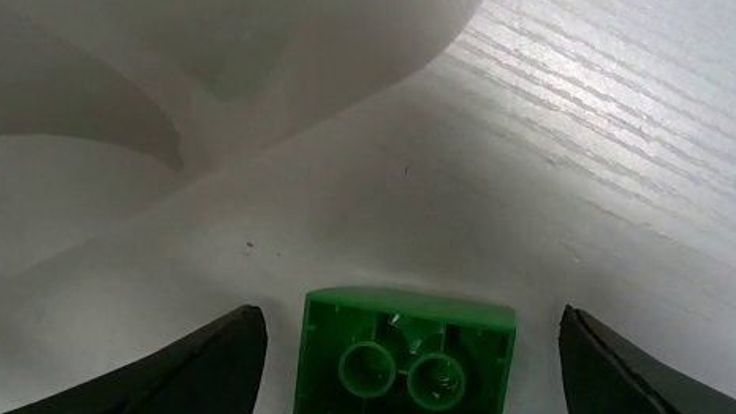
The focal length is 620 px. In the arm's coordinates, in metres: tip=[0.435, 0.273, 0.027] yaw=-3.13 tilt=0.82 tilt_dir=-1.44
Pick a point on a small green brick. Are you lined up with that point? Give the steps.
Small green brick: at (402, 367)
Going straight down, the gripper lands at: (411, 323)
Gap right in the image ≈ -0.001 m
Gap up in the image ≈ -0.009 m
Image right, in the arm's axes = (cos(yaw), sin(yaw)) = (cos(-3.13), sin(-3.13)) = (-1.000, -0.012)
Image up, in the arm's axes = (-sin(yaw), cos(yaw)) = (0.012, -1.000)
Move = gap right · image right + gap up · image up = -0.001 · (-1.000, -0.012) + (-0.009) · (0.012, -1.000) = (0.001, 0.009) m
Target = tip + move = (0.435, 0.273) + (0.001, 0.009) = (0.436, 0.282) m
Length of the move = √(0.001² + 0.009²) = 0.009 m
Lined up (within 0.02 m)? 0.009 < 0.02, so yes
